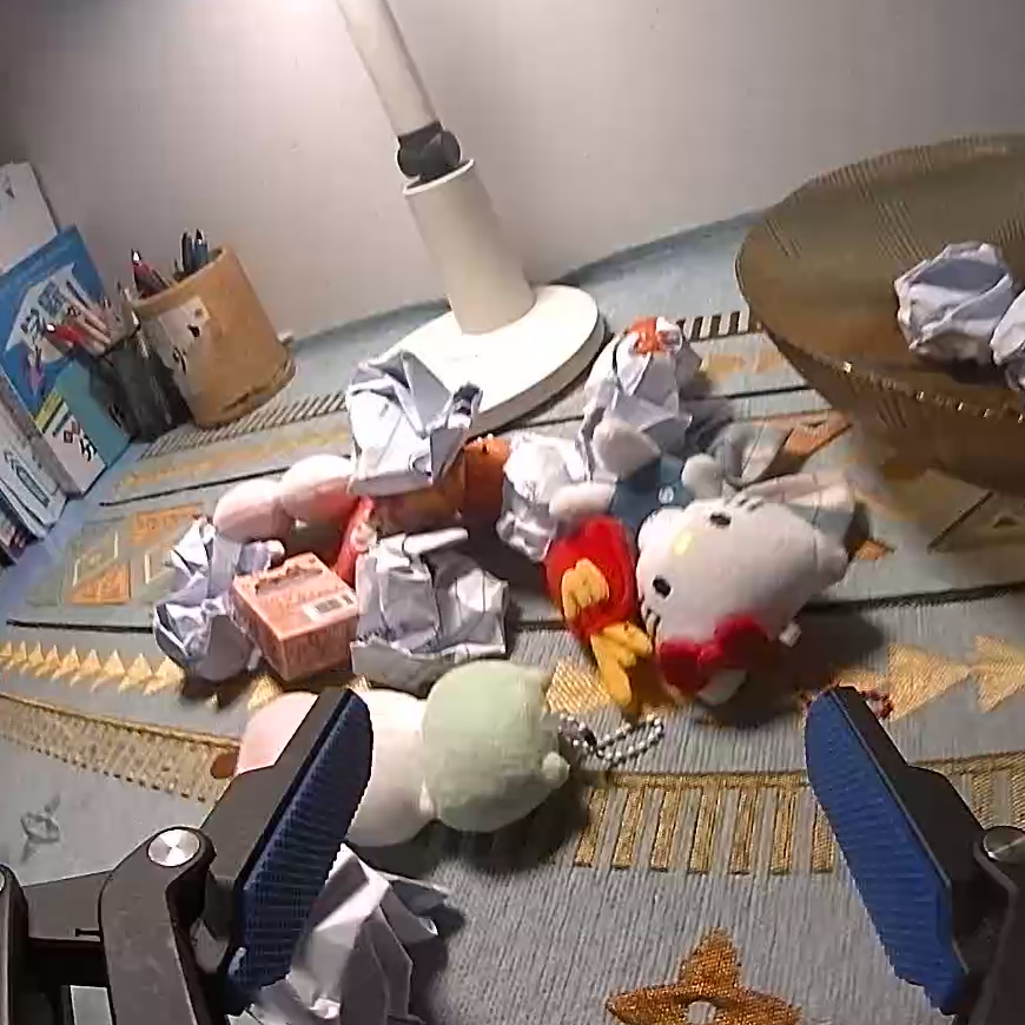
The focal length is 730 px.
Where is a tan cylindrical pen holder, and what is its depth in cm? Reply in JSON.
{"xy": [211, 330], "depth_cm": 48.3}
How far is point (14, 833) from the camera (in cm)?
25.7
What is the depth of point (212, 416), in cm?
51.4
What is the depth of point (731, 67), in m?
0.33
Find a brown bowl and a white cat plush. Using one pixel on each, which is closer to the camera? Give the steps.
Brown bowl: at (820, 266), depth ~ 29.6 cm
White cat plush: at (728, 575), depth ~ 19.3 cm
Depths: 19.3 < 29.6
Closer to the camera: white cat plush
